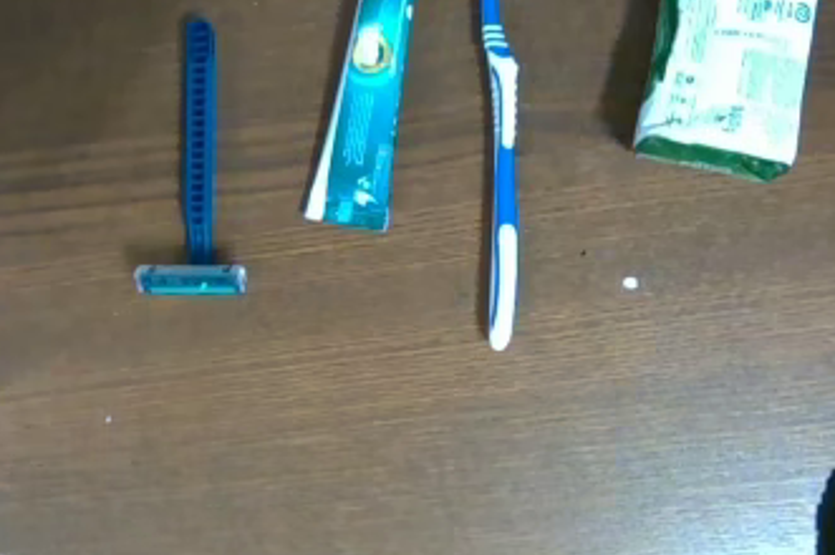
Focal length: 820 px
To carry something from the green packet at x=717, y=122 over to the toothpaste tube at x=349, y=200, which direction in the camera image does the arm travel, left or right? Left
Would pushing the green packet at x=717, y=122 toward the toothpaste tube send it rightward in this image? No
